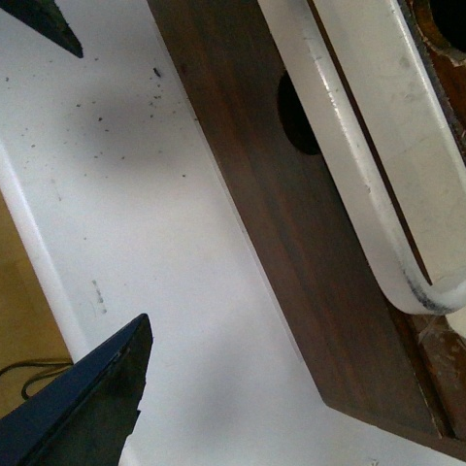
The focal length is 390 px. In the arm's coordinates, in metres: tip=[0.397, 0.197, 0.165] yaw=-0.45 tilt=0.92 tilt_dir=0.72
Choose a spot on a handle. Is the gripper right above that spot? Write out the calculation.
Handle: pixel (349, 165)
Where the gripper would land: (158, 340)
Gap right in the picture ≈ 0.014 m
Gap up in the picture ≈ 0.047 m
Picture right, in the arm's axes = (cos(yaw), sin(yaw)) = (cos(-0.45), sin(-0.45)) = (0.900, -0.435)
Picture up, in the arm's axes = (-sin(yaw), cos(yaw)) = (0.435, 0.900)
Move = gap right × picture right + gap up × picture up = 0.014 × (0.900, -0.435) + 0.047 × (0.435, 0.900) = (0.033, 0.036) m
New position = tip + move = (0.397, 0.197) + (0.033, 0.036) = (0.430, 0.233) m
Distance to move = √(0.033² + 0.036²) = 0.049 m
Lined up (within 0.02 m)? 0.049 ≥ 0.02, so no
